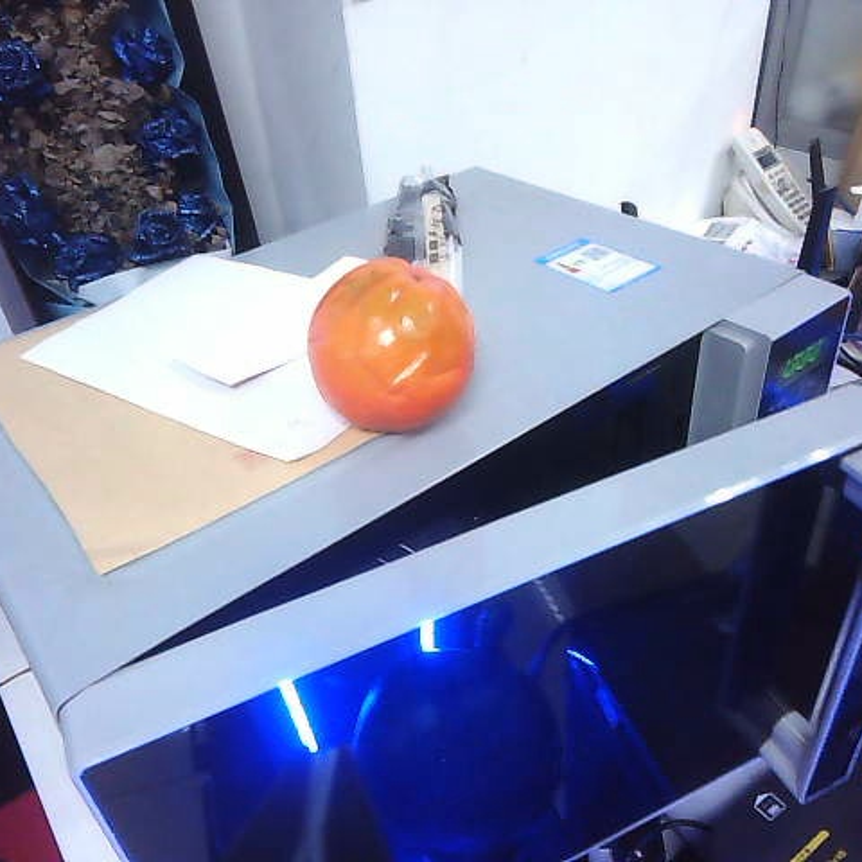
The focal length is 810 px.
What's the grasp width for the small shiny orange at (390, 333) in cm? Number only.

7.3

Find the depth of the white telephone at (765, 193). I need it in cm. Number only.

103.6

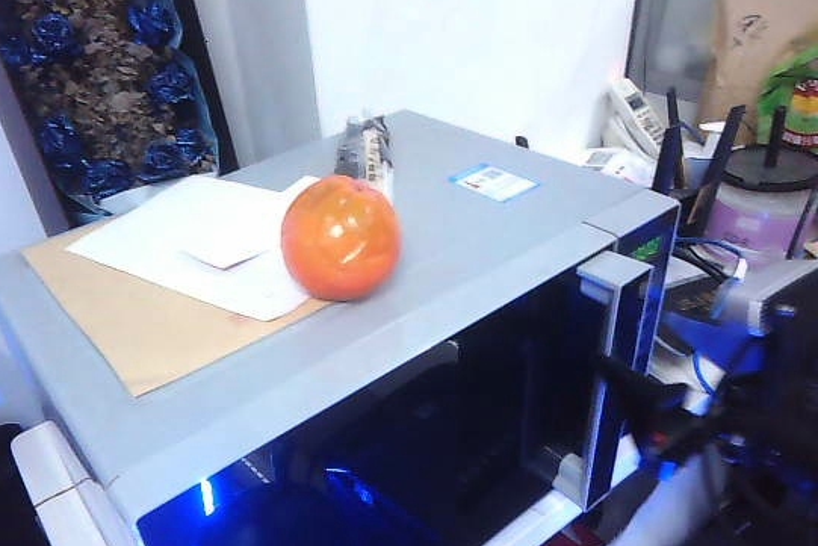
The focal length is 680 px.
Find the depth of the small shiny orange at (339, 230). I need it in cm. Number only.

40.7

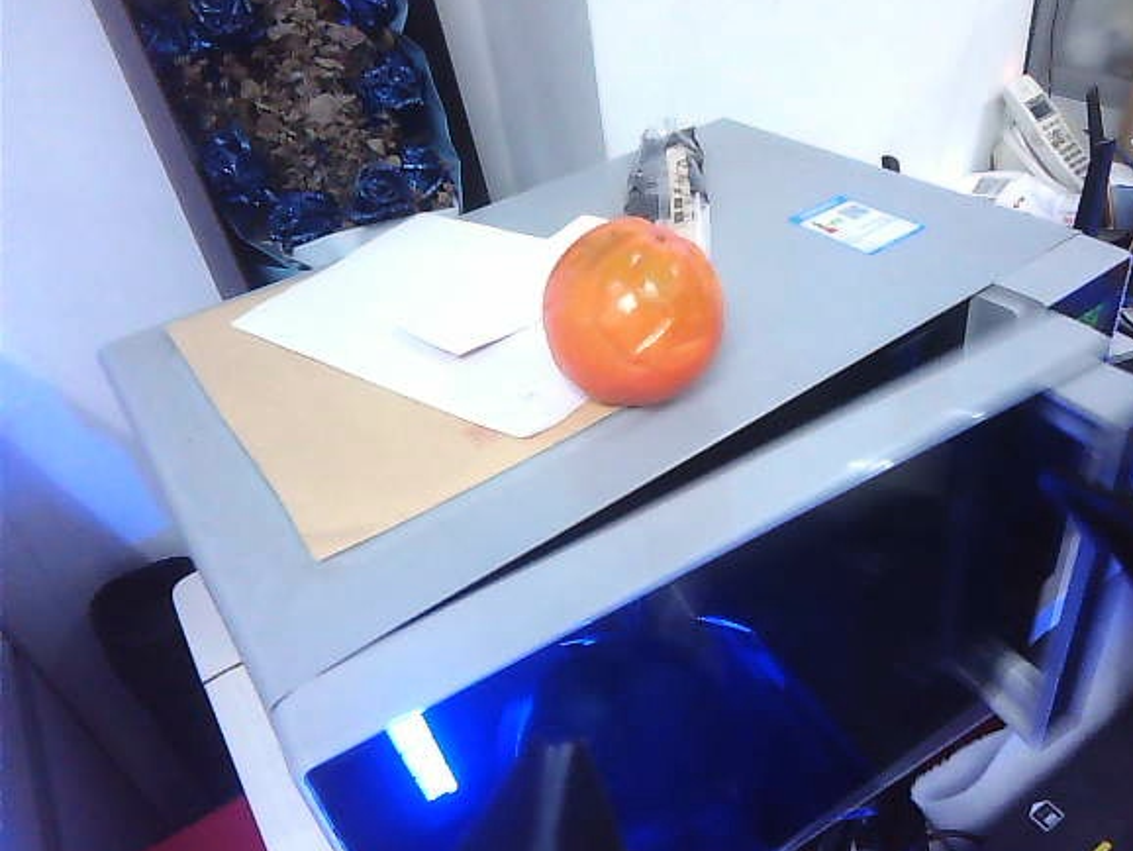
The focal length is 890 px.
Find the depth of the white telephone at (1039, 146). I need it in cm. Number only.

103.7

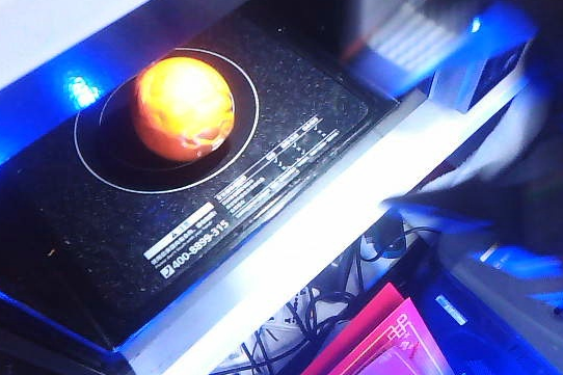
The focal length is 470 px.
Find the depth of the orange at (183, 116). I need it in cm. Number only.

32.8

